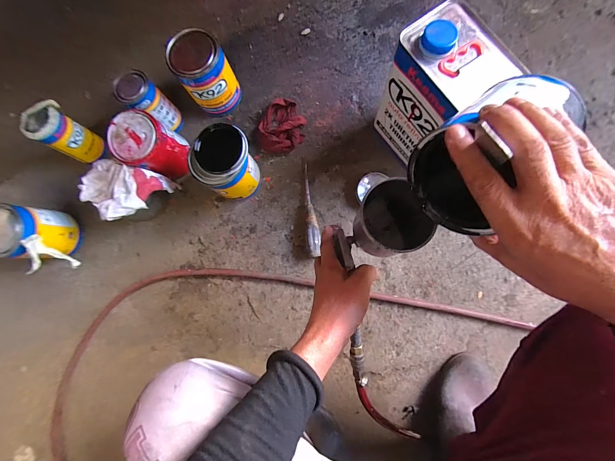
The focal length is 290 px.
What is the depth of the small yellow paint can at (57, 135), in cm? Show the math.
Opposite edges: (21, 112), (105, 150)
Real size ≈ 19.8 cm
Apparent size = √((105 − 21)² + (150 − 112)²) = 92 px
Distance from the camera = focal length × real size ÷ apparent size = 290 × 19.8 ÷ 92 = 62.4 cm
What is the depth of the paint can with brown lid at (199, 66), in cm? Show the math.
Opposite edges: (177, 33), (234, 108)
Real size ≈ 20.1 cm
Apparent size = √((234 − 177)² + (108 − 33)²) = 94 px
Distance from the camera = focal length × real size ÷ apparent size = 290 × 20.1 ÷ 94 = 62.0 cm
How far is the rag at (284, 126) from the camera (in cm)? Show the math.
Opposite edges: (281, 97), (281, 154)
Real size ≈ 12.6 cm
Apparent size = 154 − 97 = 57 px
Distance from the camera = focal length × real size ÷ apparent size = 290 × 12.6 ÷ 57 = 64.1 cm
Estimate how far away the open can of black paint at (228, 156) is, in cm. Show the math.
Opposite edges: (225, 122), (225, 198)
Real size ≈ 15.2 cm
Apparent size = 198 − 122 = 76 px
Distance from the camera = focal length × real size ÷ apparent size = 290 × 15.2 ÷ 76 = 58.0 cm
